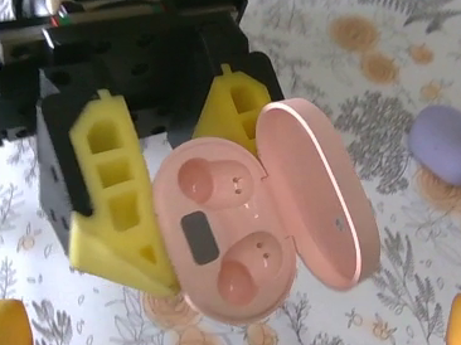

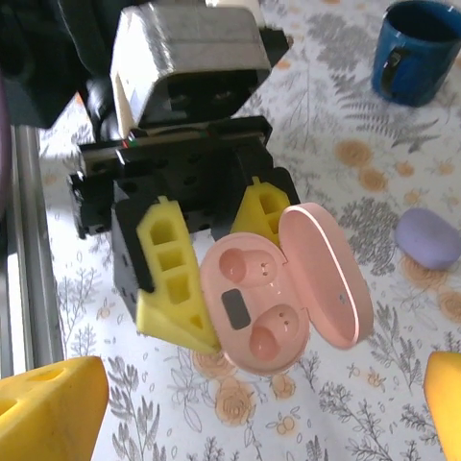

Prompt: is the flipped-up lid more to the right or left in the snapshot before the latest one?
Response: Right.

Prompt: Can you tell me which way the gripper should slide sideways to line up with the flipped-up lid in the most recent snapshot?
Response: Right.

